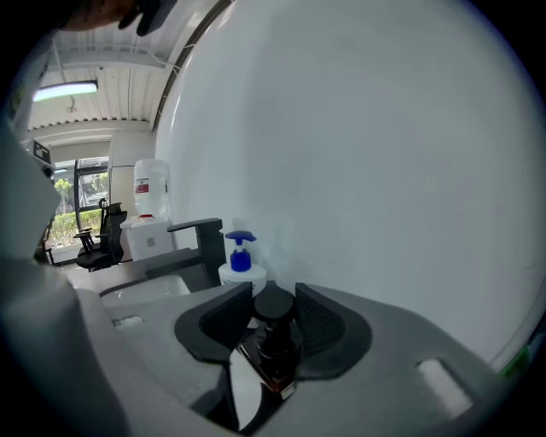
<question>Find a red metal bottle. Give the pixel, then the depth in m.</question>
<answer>not found</answer>
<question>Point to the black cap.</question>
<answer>column 274, row 304</answer>
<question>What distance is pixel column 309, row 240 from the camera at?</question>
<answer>roughly 0.179 m</answer>
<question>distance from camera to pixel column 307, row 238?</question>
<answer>roughly 0.181 m</answer>
